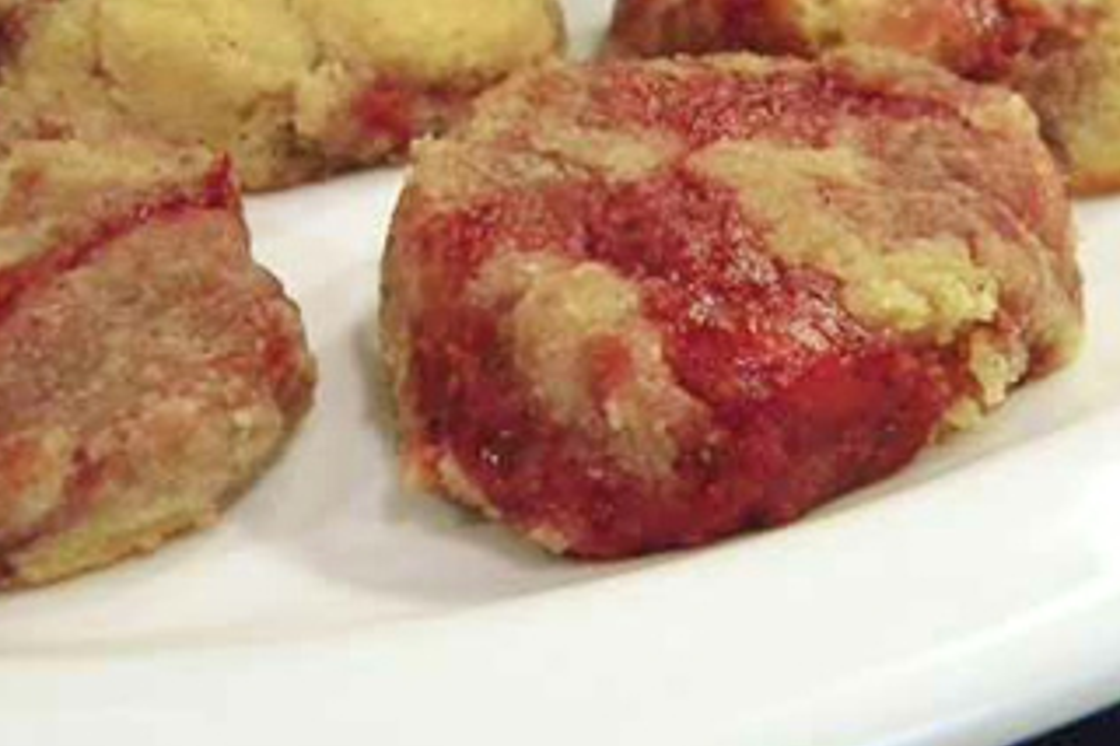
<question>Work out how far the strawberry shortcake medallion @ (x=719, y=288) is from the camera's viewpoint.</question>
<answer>Around 24.4 centimetres.</answer>
